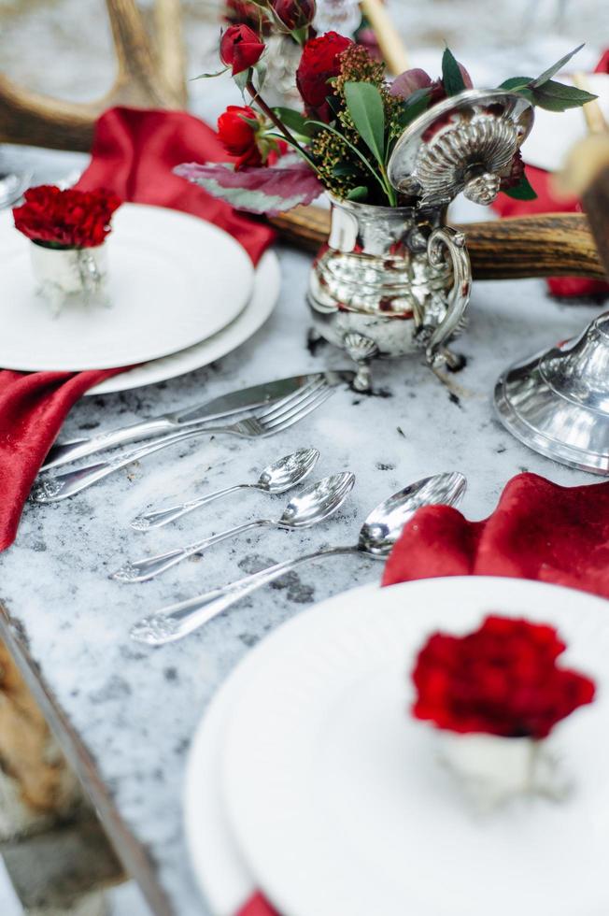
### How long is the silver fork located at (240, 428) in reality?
approx. 199 mm

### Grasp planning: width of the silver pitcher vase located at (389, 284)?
approx. 111 mm

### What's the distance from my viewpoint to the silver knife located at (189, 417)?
approx. 856 mm

